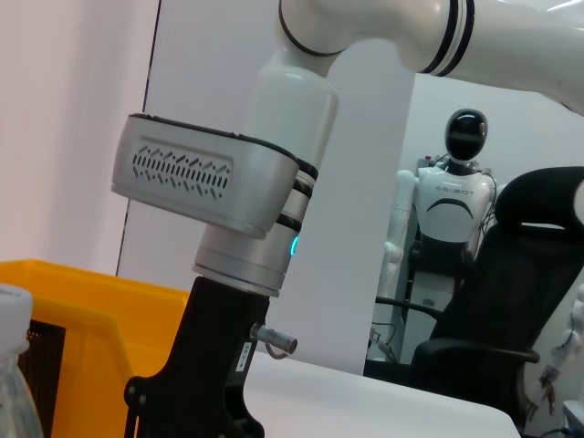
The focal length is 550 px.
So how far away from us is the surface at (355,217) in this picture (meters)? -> 0.807 meters
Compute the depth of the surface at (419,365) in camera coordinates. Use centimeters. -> 132.5 centimeters
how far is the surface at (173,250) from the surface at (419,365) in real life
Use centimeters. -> 74.3 centimeters
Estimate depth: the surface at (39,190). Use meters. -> 0.678 meters
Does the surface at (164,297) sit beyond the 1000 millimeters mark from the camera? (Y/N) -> N
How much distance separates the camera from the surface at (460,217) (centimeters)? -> 219.8 centimeters
